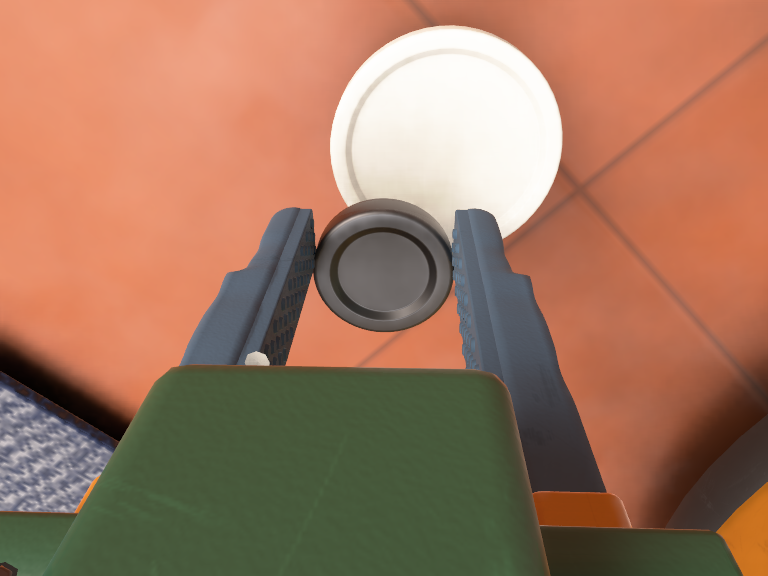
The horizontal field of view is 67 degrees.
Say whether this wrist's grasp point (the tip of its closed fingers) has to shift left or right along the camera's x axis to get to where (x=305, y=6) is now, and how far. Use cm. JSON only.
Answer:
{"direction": "left", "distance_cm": 3.1}

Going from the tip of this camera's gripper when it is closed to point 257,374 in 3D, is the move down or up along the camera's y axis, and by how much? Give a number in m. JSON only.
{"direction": "down", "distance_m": 0.023}

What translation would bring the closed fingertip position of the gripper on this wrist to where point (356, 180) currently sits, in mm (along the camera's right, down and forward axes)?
(-9, -21, 26)

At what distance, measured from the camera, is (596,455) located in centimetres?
35.2

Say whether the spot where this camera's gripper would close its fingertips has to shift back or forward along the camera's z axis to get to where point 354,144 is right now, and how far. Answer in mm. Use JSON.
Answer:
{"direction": "forward", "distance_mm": 20}

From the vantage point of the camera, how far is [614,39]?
9.14 inches

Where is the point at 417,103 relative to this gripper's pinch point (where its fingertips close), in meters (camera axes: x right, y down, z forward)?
(0.010, -0.042, 0.013)

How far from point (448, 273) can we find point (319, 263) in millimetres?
36

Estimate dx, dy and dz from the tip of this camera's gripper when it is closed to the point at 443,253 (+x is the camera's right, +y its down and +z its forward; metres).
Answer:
(0.016, 0.006, -0.007)

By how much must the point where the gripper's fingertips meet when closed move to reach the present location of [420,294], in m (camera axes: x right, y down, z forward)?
(0.011, 0.017, 0.003)

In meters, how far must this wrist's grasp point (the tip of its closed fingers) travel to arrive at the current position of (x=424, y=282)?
0.02

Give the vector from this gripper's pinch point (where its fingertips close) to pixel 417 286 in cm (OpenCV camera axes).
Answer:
(1.0, 1.5, 0.1)

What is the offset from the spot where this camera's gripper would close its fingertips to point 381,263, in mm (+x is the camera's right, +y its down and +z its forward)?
(-1, 8, -2)

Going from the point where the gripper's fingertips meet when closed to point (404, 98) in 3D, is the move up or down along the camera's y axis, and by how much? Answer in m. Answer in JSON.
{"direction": "up", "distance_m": 0.043}

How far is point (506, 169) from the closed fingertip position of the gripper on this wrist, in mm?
52

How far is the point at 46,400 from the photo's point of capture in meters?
0.31

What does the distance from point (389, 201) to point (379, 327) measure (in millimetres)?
39

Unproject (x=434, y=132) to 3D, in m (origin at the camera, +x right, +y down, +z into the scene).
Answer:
(0.016, -0.049, 0.185)

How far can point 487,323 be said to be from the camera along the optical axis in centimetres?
11.4

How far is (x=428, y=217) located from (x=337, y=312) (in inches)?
1.54
